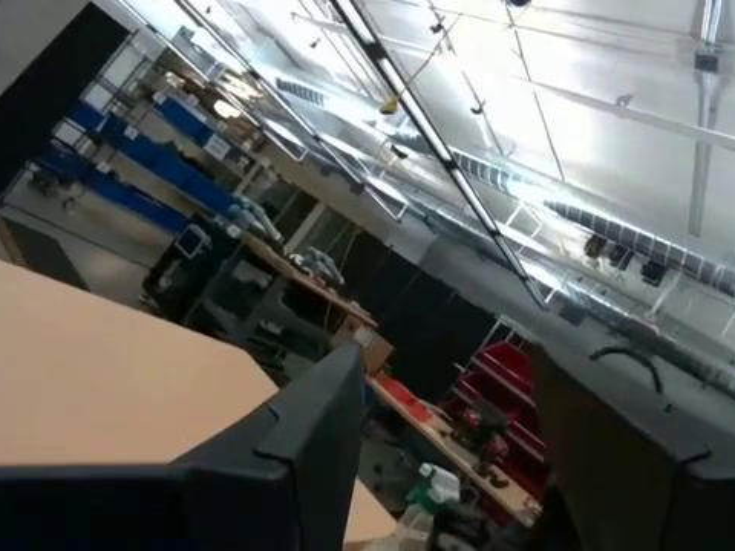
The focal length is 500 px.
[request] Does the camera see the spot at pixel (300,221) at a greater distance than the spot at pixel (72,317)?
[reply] Yes.
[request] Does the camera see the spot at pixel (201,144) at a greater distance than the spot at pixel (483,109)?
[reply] Yes.
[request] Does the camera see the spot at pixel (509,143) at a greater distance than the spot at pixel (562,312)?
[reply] No.
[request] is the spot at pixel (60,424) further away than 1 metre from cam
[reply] No.
